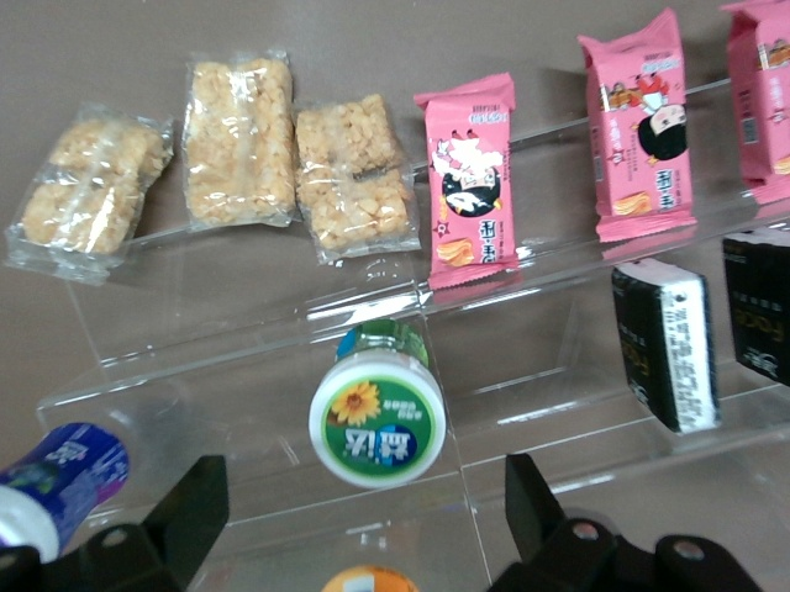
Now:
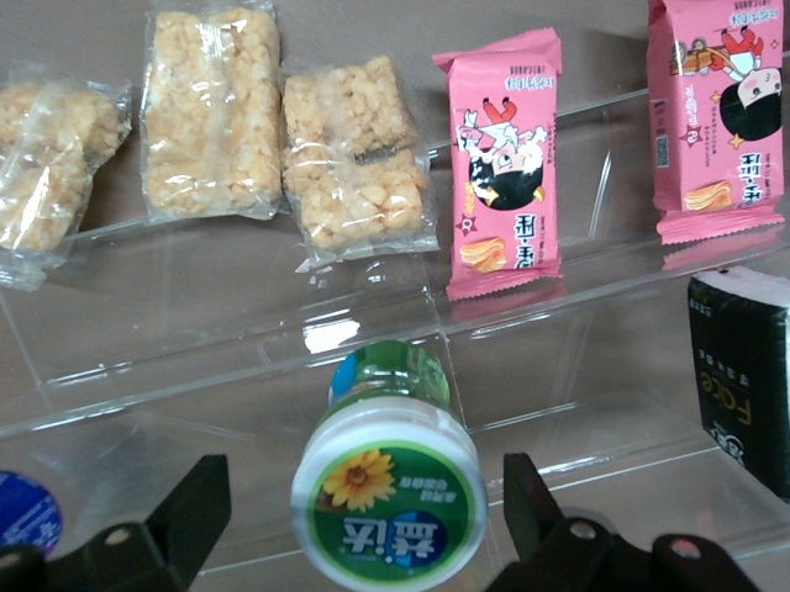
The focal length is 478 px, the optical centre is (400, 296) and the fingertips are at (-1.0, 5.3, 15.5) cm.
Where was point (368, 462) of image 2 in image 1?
[362, 390]
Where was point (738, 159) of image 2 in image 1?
[654, 175]
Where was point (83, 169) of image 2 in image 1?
[137, 188]
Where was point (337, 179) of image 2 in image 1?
[339, 194]
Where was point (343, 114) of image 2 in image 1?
[344, 142]
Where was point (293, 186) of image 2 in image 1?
[304, 200]
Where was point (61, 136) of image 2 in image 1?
[120, 162]
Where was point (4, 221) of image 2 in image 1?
[78, 231]
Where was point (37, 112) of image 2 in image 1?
[103, 144]
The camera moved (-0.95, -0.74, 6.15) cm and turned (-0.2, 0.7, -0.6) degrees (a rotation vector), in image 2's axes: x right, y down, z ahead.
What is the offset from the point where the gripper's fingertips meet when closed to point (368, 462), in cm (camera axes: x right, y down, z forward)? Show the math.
In image 1: (362, 390)
Lens distortion: small
With the camera's turn undone = (362, 390) rotated by (0.2, -0.7, 0.6) degrees = (355, 388)
Disparity in y = 388 - 462 = -74 px
Pixels from centre = 388 - 296 = 92 px
Depth = (focal length * move down - pixels from centre * move ahead) / disparity = (478 * (-0.74) - 92 * 6.15) / (-74) = (-353.72 - 565.8) / (-74) = -919.52 / (-74) = 12.4 cm
Right of the camera = (x - centre x) * depth / focal length = (368 - 400) * 12.4 / 478 = -0.8 cm
Down from the camera = (y - centre y) * depth / focal length = (462 - 296) * 12.4 / 478 = 4.3 cm
Offset = (right, down, depth) - fingertips = (-0.8, 4.3, 12.4) - (-1.0, 5.3, 15.5) = (0.2, -1.0, -3.1) cm
Between the fingers? maybe
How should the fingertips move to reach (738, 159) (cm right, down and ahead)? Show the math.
In image 1: (654, 175)
Lens distortion: small
With the camera's turn undone = (654, 175) rotated by (0.2, -0.7, 0.6) degrees = (648, 177)
Disparity in x = 648 - 738 = -90 px
Pixels from centre = 648 - 400 = 248 px
Depth = (focal length * move right - pixels from centre * move ahead) / disparity = (478 * (-0.95) - 248 * 6.15) / (-90) = (-454.1 - 1525.2) / (-90) = -1979.3 / (-90) = 22.0 cm
Right of the camera: about 15.8 cm
Down from the camera: about -6.4 cm
Offset = (right, down, depth) - fingertips = (15.8, -6.4, 22.0) - (-1.0, 5.3, 15.5) = (16.8, -11.7, 6.5) cm
Between the fingers? no
